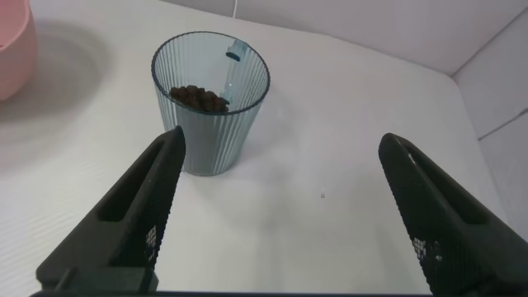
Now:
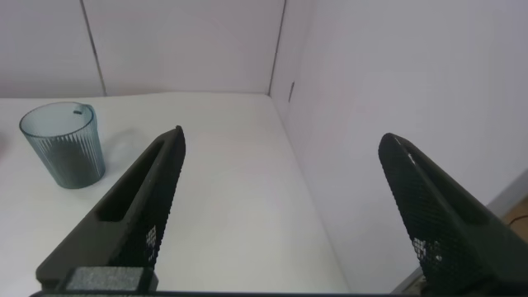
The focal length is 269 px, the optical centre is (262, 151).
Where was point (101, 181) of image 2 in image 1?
[231, 171]
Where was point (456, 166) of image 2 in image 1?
out of view
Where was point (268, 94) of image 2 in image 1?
[452, 76]
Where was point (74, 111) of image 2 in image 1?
[228, 53]
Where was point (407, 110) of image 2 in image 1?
out of view
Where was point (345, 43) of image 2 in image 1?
out of view
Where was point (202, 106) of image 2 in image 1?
[365, 74]
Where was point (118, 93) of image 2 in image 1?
[251, 19]
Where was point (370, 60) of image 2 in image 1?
out of view
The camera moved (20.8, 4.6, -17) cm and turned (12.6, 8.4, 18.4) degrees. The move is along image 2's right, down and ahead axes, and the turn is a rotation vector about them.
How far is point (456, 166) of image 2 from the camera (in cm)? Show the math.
Same point in image 1: out of view, so can't triangulate
Depth ~ 21.7 cm
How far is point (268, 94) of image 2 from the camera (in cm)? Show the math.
Same point in image 1: (452, 76)
Lens distortion: small
With the camera's turn undone = (452, 76) rotated by (-12.6, -8.4, -18.4) degrees = (371, 97)
Parallax in x = 371 - 268 = 103 px
Pixels from centre = 371 - 262 = 109 px
Depth = (focal length * move right - pixels from centre * move ahead) / parallax = (269 * 20.8 - 109 * (-17)) / 103 = (5595.2 - (-1853)) / 103 = 7448.2 / 103 = 72.3 cm
